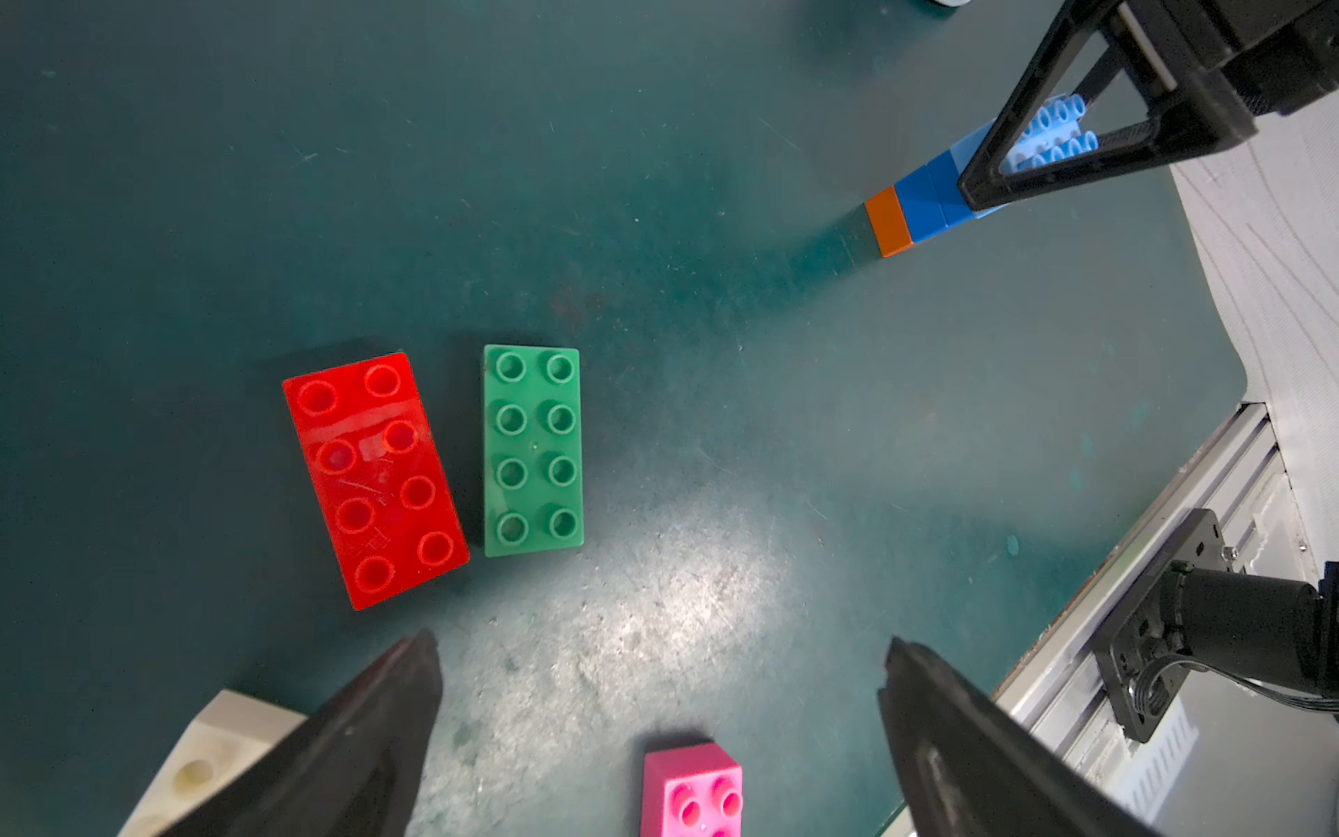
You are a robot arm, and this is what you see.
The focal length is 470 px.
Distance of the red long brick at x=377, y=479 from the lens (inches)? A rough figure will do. 5 inches
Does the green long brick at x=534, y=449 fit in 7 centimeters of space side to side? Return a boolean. true
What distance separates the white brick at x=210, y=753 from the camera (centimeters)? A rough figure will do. 11 centimeters
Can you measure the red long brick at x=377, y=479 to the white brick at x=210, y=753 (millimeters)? 68 millimeters
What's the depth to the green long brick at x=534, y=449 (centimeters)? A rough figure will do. 15 centimeters
